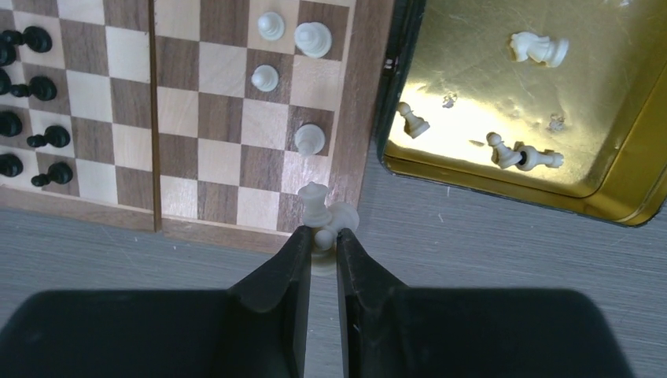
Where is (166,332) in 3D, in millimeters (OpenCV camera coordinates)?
(-15, 13, 31)

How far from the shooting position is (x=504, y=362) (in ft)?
0.097

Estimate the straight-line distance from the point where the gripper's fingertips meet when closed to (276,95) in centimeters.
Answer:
11.1

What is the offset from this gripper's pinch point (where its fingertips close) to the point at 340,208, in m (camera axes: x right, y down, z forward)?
(0.008, -0.011, 0.003)

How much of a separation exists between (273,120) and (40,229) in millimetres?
245

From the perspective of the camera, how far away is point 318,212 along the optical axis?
14.7cm

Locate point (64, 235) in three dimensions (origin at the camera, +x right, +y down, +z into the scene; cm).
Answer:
(-23.5, 3.7, 29.8)

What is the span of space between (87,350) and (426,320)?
0.103 feet

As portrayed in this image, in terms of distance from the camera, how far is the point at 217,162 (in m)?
0.237

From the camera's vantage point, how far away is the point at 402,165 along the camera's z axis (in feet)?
0.749

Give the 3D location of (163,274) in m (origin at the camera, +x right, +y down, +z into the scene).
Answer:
(-0.150, 0.074, 0.306)

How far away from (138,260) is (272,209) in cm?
14.9

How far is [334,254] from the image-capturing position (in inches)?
5.73

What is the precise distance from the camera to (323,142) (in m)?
0.224

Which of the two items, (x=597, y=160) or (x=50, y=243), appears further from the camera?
(x=50, y=243)

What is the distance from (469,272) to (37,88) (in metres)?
0.343

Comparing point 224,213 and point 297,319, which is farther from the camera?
point 224,213

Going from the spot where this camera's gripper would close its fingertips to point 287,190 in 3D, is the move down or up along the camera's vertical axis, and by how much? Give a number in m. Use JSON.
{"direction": "up", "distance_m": 0.020}

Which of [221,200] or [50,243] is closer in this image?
[221,200]

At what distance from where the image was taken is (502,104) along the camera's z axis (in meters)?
0.233

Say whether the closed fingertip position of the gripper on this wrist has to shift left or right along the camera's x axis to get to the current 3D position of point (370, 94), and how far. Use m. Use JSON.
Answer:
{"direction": "right", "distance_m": 0.029}

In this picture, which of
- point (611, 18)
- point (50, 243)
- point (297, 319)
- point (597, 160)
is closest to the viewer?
point (297, 319)

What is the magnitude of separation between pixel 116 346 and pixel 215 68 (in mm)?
213

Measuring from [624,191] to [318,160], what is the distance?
0.676ft

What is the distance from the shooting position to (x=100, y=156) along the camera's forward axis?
242mm

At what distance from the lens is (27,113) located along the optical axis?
23.5cm

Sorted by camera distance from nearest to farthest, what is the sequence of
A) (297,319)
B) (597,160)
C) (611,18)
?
1. (297,319)
2. (611,18)
3. (597,160)
